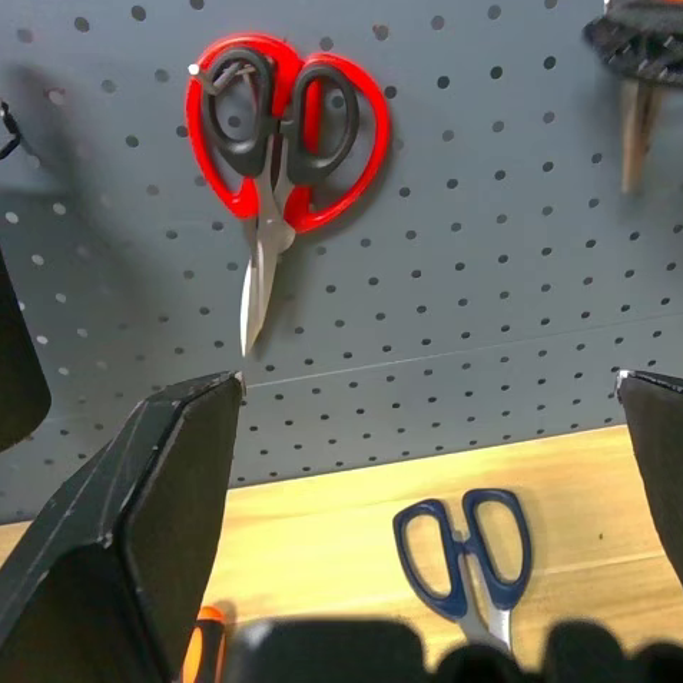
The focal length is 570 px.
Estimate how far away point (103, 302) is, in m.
0.314
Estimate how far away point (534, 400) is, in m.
0.388
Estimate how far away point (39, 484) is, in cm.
41.0
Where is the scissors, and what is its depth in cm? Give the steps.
Location: (458, 607)
Edges: (413, 588), (532, 562)
Size in pixels = √((532 - 413)² + (588 - 562)²) = 122 px
Actual size ≈ 7.3 cm
Distance from the camera = focal length × actual size / size in pixels = 570 × 7.3 / 122 = 34.1 cm
